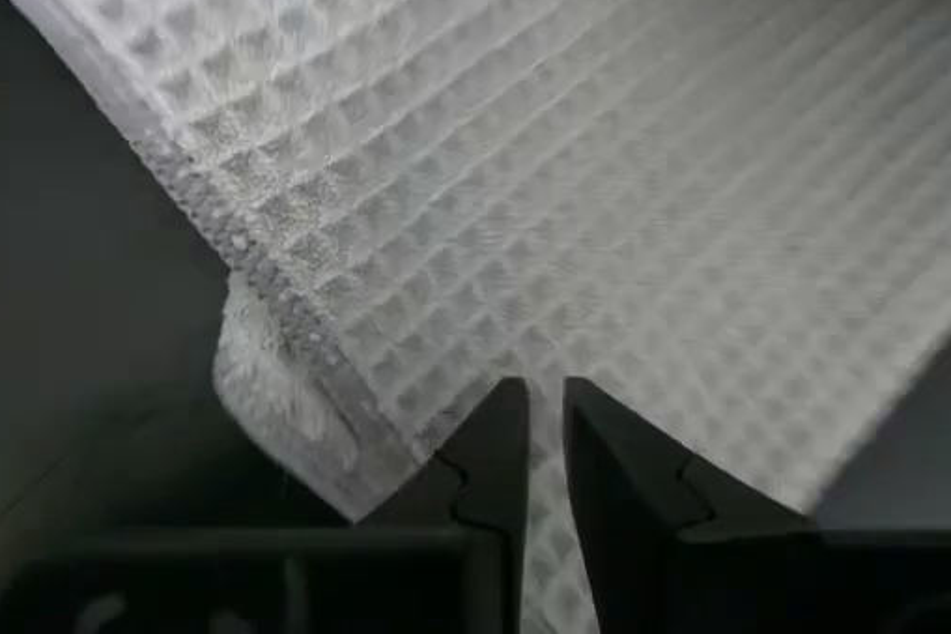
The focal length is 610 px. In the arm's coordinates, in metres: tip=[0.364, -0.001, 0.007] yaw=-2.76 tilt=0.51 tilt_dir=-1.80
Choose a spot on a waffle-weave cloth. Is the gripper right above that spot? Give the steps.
Waffle-weave cloth: at (639, 204)
Spot straight below the gripper: (543, 406)
Error right in the image ≈ 0.024 m
Error up in the image ≈ 0.040 m
Image right, in the arm's axes = (cos(yaw), sin(yaw)) = (cos(-2.76), sin(-2.76)) = (-0.928, -0.372)
Image up, in the arm's axes = (-sin(yaw), cos(yaw)) = (0.372, -0.928)
Move = error right × image right + error up × image up = 0.024 × (-0.928, -0.372) + 0.040 × (0.372, -0.928) = (-0.007, -0.046) m
Target = tip + move = (0.364, -0.001) + (-0.007, -0.046) = (0.357, -0.047) m
Distance to move = √((-0.007)² + (-0.046)²) = 0.047 m
Lined up (within 0.02 m)? 0.047 ≥ 0.02, so no
